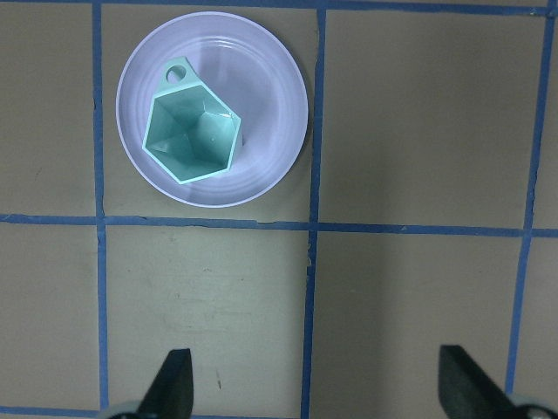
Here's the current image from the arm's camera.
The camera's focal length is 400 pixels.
**Question:** In this picture, the cup @ (190, 134) is left of the gripper or right?
**Answer:** left

**Question:** From fingertips to the plate @ (271, 105), what's the distance?
**Answer:** approx. 325 mm

**Question:** Tool tip moves 160 mm along its heading. Still short of the cup @ (190, 134) afterwards?
**Answer:** yep

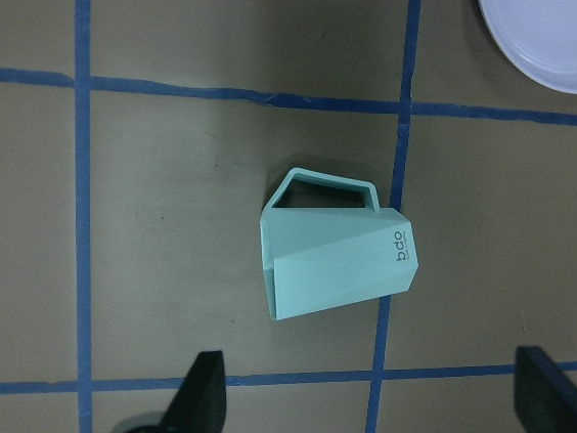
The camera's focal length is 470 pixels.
**Question:** In this picture, the cup is left of the gripper or right?
**Answer:** left

**Question:** Tool tip moves 66 mm along its heading. Still short of the cup afterwards?
**Answer:** yep

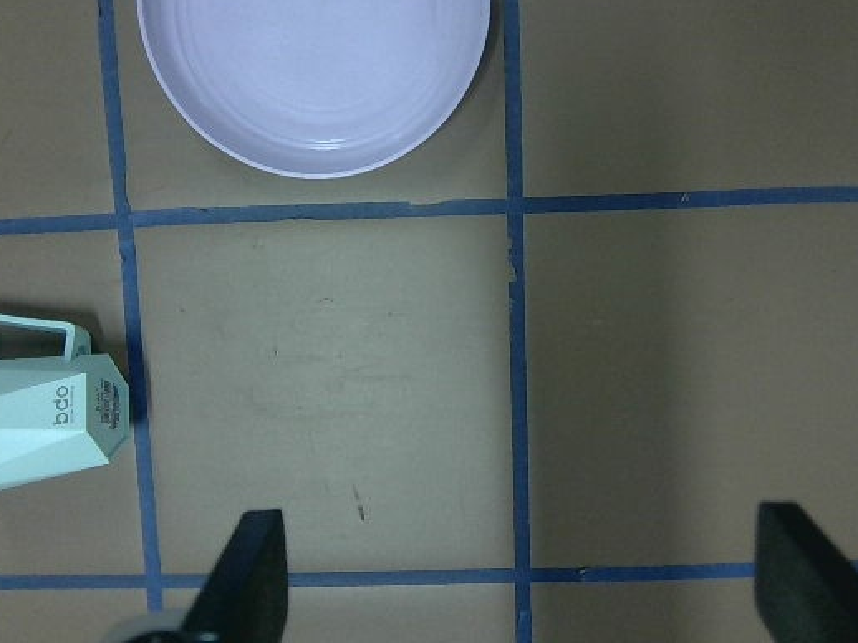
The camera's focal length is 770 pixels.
**Question:** In this picture, the cup @ (22, 423) is left of the gripper or right?
**Answer:** left

**Question:** Tool tip moves 410 mm along its heading. Still short of the cup @ (22, 423) afterwards?
**Answer:** nope

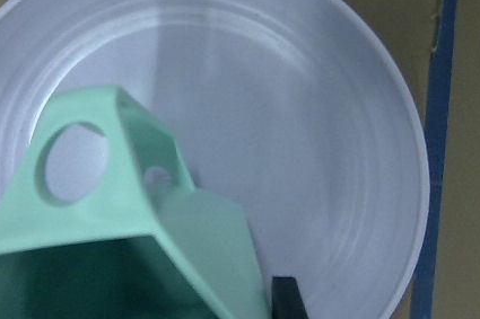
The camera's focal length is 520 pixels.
**Question:** In this picture, the plate @ (303, 97) is left of the gripper or right?
**Answer:** right

**Question:** Tool tip moves 130 mm along its heading. Still short of the plate @ (303, 97) afterwards?
**Answer:** nope

